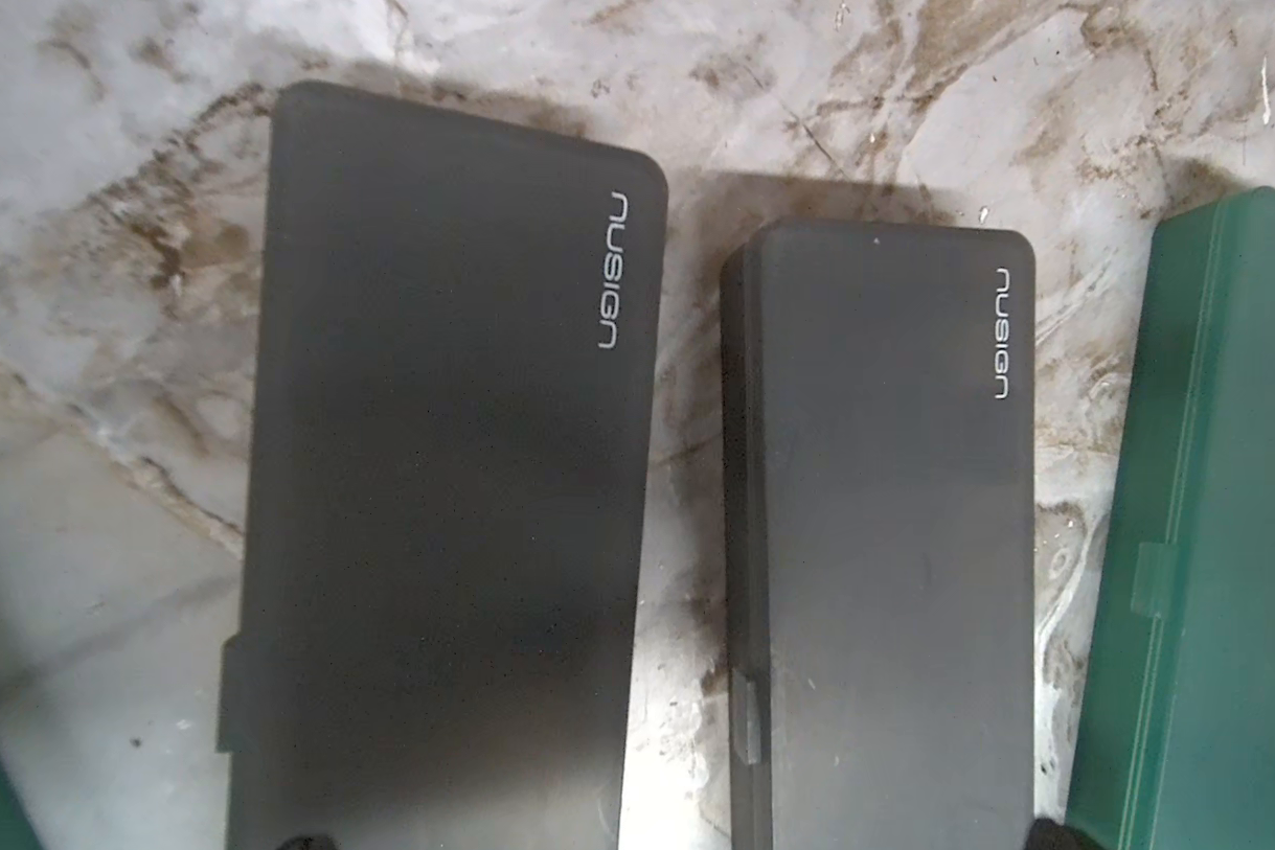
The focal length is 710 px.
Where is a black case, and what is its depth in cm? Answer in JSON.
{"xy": [427, 667], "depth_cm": 12.4}
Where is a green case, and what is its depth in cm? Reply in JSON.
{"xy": [1271, 345], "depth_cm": 18.3}
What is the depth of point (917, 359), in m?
0.15
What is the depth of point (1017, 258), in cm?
15.6
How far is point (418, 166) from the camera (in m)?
0.12
